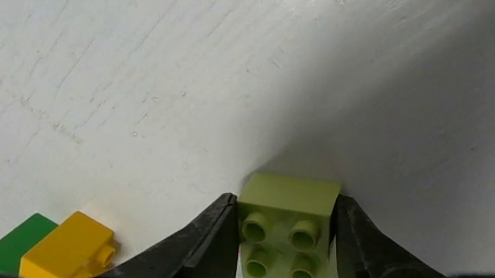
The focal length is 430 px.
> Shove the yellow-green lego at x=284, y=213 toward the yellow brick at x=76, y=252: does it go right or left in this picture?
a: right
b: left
b: left
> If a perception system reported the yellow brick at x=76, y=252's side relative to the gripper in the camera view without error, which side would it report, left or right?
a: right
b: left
b: left
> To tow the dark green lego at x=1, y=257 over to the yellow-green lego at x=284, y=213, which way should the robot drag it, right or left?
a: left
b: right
b: right
